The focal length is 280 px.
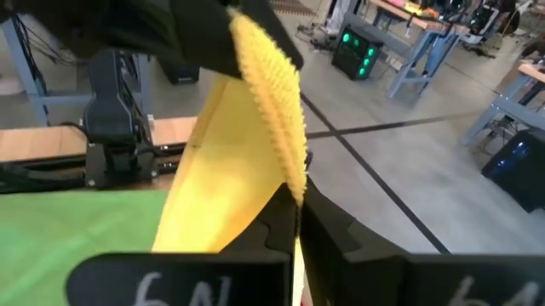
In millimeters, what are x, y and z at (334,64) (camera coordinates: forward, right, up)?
(4011, 895, 1274)

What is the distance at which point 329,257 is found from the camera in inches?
2.67

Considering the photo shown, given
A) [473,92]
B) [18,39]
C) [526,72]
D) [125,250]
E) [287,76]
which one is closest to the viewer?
[287,76]

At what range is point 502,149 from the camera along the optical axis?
2540mm

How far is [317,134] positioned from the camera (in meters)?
2.67

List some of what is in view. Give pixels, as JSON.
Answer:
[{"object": "hanging yellow towel", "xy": [230, 161]}]

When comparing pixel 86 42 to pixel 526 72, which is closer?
pixel 86 42

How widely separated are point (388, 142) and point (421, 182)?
547 mm

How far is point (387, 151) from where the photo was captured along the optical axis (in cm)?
271.2

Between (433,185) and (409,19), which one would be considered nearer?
(433,185)

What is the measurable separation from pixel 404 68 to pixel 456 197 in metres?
1.70

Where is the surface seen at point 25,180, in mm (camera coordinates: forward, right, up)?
(460, -413, -48)

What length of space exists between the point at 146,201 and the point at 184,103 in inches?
78.70

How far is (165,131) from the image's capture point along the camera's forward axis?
2.277 feet

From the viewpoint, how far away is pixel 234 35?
0.288ft

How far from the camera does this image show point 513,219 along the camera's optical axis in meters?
2.31

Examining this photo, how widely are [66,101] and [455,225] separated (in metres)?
2.75

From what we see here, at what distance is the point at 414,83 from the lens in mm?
4127
